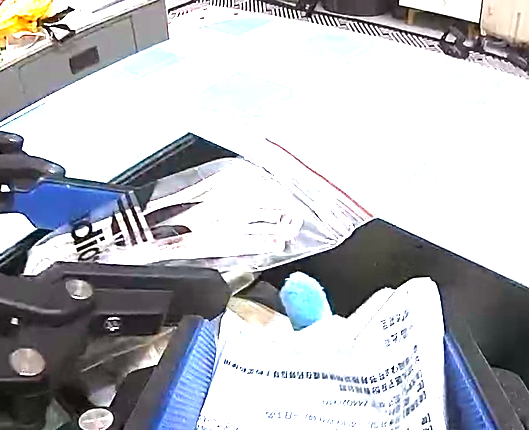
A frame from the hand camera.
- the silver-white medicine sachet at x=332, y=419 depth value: 4.0 inches.
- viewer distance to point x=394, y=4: 74.0 inches.
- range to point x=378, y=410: 3.9 inches.
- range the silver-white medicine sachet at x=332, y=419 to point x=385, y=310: 1.2 inches.
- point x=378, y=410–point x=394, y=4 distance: 82.2 inches.
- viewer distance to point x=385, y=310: 4.4 inches.
